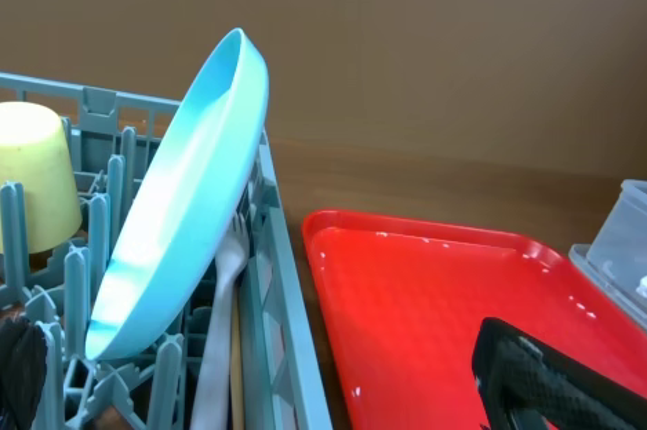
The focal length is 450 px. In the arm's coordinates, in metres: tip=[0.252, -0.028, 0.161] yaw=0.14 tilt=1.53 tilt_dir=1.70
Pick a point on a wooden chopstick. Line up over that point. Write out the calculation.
Wooden chopstick: pixel (236, 382)
Spot straight below the gripper: below the image
Offset right in the image ≈ 0.019 m
Offset up in the image ≈ 0.104 m
Image right, in the arm's axes = (cos(yaw), sin(yaw)) = (cos(0.14), sin(0.14)) = (0.990, 0.140)
Image up, in the arm's axes = (-sin(yaw), cos(yaw)) = (-0.140, 0.990)
Move = offset right * image right + offset up * image up = 0.019 * (0.990, 0.140) + 0.104 * (-0.140, 0.990) = (0.004, 0.106) m
New position = tip + move = (0.252, -0.028) + (0.004, 0.106) = (0.256, 0.078) m
Distance to move = sqrt(0.004^2 + 0.106^2) = 0.106 m
Lined up already (within 0.02 m)? 0.106 >= 0.02, so no
